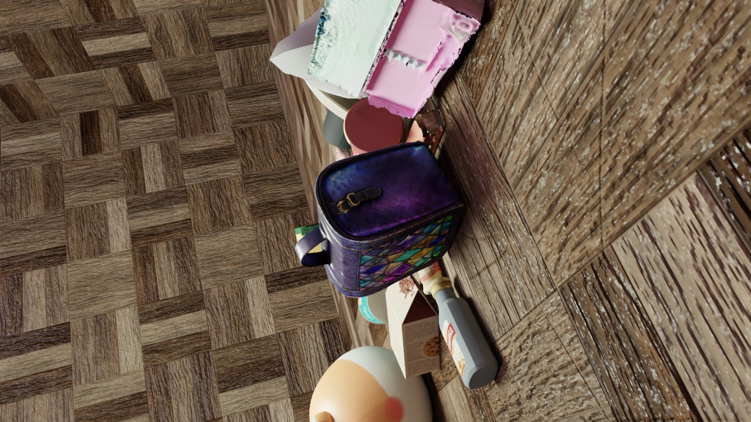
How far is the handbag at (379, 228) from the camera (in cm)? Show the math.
Endpoints: (297, 257), (449, 180)
Physical size ≈ 24.1 cm
Size in pixels = √((449 − 297)² + (257 − 180)²) = 170 px
Focal length ≈ 540 px
Distance from the camera = focal length × physical size ÷ size in pixels = 540 × 24.1 ÷ 170 = 76.6 cm
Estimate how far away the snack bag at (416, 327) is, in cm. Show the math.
Endpoints: (405, 278), (420, 375)
Physical size ≈ 18.4 cm
Size in pixels = √((420 − 405)² + (375 − 278)²) = 98 px
Distance from the camera = focal length × physical size ÷ size in pixels = 540 × 18.4 ÷ 98 = 101.4 cm
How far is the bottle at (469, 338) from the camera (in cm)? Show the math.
Endpoints: (440, 289), (486, 384)
Physical size ≈ 15.2 cm
Size in pixels = √((486 − 440)² + (384 − 289)²) = 106 px
Distance from the camera = focal length × physical size ÷ size in pixels = 540 × 15.2 ÷ 106 = 77.4 cm
